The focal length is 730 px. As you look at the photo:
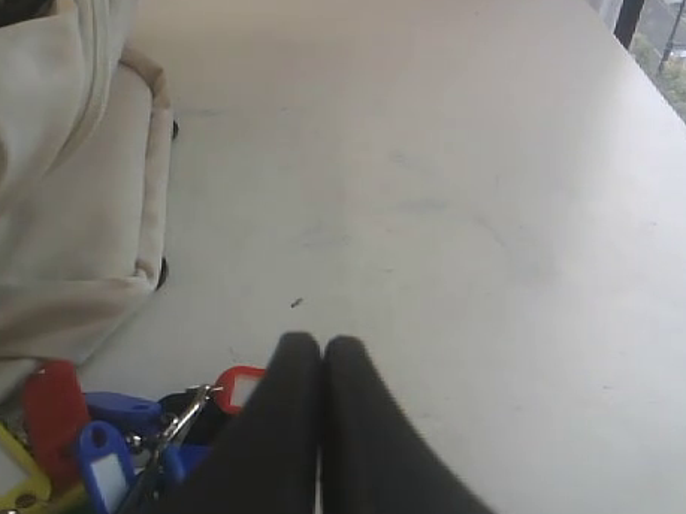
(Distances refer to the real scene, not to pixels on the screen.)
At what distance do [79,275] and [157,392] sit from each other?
6.2cm

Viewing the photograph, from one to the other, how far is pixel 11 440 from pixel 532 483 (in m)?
0.194

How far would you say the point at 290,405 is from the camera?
9.4cm

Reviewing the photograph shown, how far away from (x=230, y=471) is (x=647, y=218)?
0.385 m

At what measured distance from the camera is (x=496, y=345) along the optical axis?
340 mm

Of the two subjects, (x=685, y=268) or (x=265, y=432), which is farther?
(x=685, y=268)

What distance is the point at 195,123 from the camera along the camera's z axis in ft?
1.565

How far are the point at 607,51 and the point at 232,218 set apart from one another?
1.166 ft

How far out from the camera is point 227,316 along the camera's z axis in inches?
13.67

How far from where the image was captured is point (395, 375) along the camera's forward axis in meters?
0.325

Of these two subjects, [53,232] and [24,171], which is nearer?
[24,171]

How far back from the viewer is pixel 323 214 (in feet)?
1.341

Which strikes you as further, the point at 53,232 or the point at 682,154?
the point at 682,154

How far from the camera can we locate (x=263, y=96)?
50.9 centimetres

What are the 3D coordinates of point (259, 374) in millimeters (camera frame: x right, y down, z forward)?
(-36, 49, 316)

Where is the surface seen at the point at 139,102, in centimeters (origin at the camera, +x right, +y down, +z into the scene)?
(-12.7, -9.6, 45.1)

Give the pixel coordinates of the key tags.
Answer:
(87, 449)

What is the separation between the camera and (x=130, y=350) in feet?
1.079
